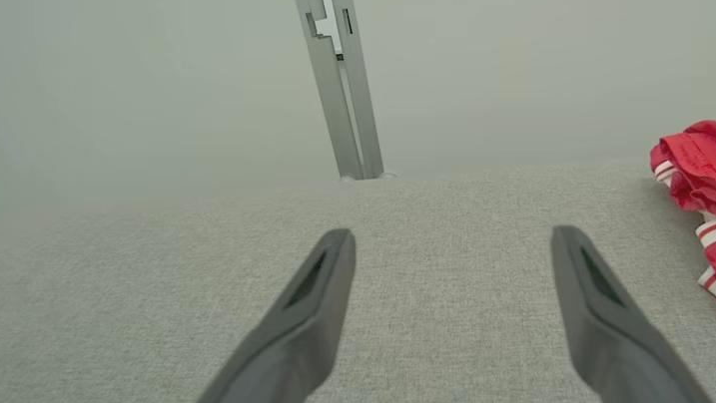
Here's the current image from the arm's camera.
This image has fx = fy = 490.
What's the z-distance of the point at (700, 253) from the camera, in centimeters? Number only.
29.4
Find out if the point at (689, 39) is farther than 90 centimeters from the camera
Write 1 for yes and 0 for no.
0
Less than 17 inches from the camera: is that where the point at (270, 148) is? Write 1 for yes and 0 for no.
0
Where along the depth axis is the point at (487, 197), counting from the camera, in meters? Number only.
0.417
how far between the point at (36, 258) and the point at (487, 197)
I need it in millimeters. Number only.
402
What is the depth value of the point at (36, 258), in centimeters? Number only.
47.5
